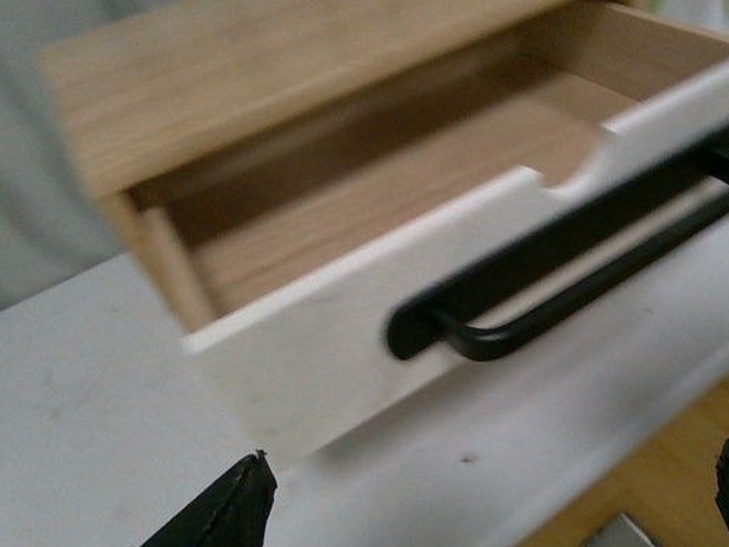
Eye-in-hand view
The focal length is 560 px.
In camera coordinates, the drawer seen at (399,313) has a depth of 208 mm.
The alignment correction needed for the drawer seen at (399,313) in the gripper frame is 19 mm to the left and 30 mm down.
